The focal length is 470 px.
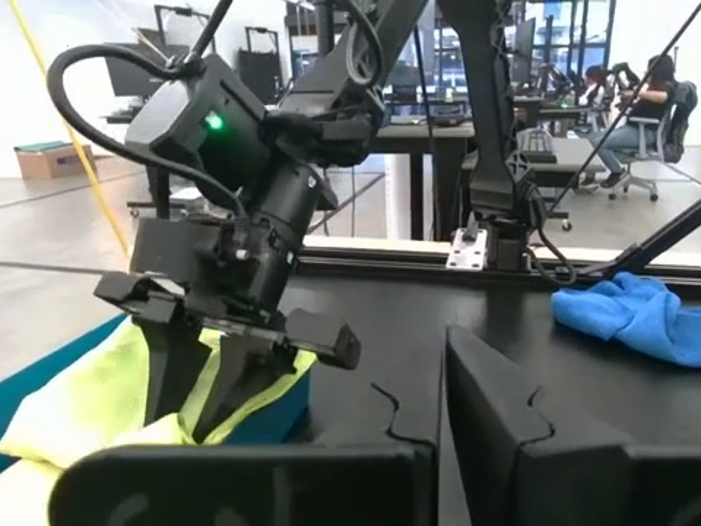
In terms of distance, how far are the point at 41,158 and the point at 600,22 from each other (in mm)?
5616

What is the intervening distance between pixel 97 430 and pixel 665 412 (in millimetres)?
418

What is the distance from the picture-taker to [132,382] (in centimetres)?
34.8

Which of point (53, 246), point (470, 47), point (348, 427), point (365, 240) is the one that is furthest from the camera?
point (53, 246)

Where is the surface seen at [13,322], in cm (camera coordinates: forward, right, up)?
(260.3, -172.3, -30.6)

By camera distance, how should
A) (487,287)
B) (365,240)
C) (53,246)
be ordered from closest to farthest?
(487,287) → (365,240) → (53,246)

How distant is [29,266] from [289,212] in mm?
3669

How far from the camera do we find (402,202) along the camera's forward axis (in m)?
2.06

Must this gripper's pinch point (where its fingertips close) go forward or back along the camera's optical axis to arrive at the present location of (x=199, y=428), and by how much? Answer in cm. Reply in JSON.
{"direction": "forward", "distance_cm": 18.3}

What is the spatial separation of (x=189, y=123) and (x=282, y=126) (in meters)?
0.07

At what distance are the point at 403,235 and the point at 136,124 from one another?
6.058 ft

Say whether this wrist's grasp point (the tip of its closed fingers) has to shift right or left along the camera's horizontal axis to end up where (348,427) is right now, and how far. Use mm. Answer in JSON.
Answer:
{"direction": "left", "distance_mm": 22}

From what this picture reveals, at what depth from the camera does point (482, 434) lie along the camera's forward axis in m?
0.07

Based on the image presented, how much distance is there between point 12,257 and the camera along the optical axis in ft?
11.44

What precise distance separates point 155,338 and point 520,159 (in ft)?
1.60

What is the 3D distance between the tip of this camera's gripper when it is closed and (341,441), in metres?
0.06

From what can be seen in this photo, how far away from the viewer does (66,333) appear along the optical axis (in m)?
2.46

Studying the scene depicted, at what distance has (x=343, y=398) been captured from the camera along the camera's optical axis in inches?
16.84

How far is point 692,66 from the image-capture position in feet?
13.59

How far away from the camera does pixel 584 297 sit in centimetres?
50.7

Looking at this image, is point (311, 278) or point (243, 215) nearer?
point (243, 215)

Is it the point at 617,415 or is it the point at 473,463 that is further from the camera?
the point at 617,415

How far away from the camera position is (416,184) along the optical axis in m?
1.89

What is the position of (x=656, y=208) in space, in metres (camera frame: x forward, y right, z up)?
(3.497, 2.419, 0.436)

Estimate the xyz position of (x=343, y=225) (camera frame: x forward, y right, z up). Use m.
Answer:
(3.604, -0.040, 0.281)

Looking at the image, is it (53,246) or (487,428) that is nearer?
(487,428)

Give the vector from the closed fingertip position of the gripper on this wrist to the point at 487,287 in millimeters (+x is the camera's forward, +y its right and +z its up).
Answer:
(518, 164, -13)
